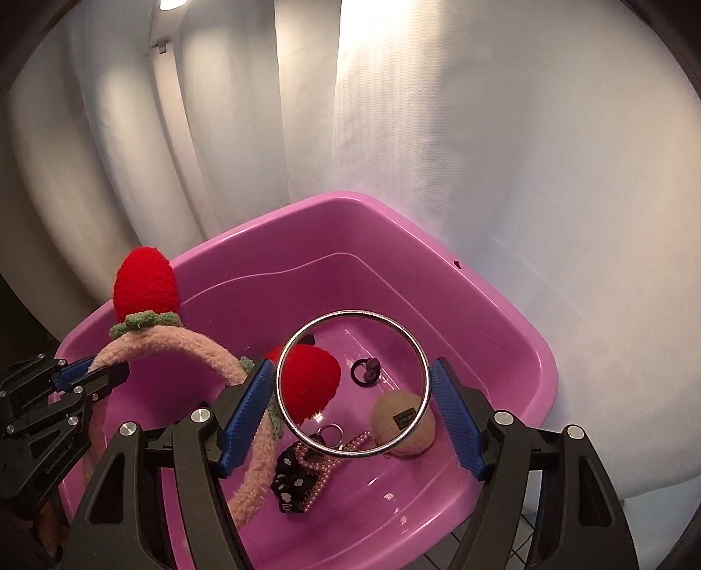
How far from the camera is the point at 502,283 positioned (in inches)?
8.38

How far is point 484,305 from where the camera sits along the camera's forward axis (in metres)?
0.171

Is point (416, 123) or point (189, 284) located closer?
point (416, 123)

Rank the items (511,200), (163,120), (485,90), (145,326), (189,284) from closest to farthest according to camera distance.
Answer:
(485,90) < (145,326) < (511,200) < (189,284) < (163,120)

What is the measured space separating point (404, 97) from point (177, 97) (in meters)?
0.297

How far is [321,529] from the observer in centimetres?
20.6

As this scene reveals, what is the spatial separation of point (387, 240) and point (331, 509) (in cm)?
27.8

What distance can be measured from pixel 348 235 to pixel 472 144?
0.512ft

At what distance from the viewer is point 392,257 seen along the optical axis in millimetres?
238

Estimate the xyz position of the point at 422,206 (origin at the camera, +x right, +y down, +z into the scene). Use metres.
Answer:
(0.056, -0.073, 0.198)

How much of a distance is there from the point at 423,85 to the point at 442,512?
226mm

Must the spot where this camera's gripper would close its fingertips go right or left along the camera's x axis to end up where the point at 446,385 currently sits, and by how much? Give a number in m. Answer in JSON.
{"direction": "right", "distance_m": 0.038}

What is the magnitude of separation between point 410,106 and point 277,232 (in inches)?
6.16

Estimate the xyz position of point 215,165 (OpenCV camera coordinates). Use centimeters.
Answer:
(-19.7, -19.4, 32.1)

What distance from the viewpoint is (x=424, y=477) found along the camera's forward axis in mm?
233

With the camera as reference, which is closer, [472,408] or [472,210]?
[472,408]

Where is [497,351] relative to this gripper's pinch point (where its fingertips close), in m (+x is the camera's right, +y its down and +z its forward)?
(0.104, 0.001, 0.043)

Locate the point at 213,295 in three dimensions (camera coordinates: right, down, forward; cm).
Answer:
(-13.0, -0.4, 23.1)

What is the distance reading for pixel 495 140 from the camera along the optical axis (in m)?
0.140

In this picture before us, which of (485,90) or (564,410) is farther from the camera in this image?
(564,410)

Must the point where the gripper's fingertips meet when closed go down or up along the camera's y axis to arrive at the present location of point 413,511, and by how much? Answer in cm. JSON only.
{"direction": "down", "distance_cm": 7.3}

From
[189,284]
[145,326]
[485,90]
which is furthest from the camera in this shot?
[189,284]

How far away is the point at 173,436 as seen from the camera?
0.061 meters

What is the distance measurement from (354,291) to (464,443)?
24.8 centimetres

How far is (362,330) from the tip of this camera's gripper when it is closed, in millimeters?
217

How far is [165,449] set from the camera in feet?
0.198

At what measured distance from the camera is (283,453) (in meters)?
0.246
